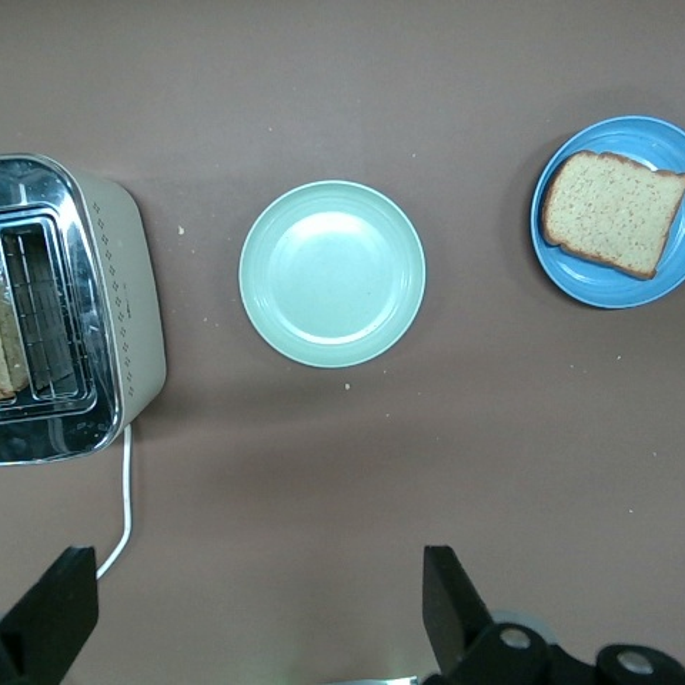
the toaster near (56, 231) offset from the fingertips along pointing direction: 27.4 centimetres
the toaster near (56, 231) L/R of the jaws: left
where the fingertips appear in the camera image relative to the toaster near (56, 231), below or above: below
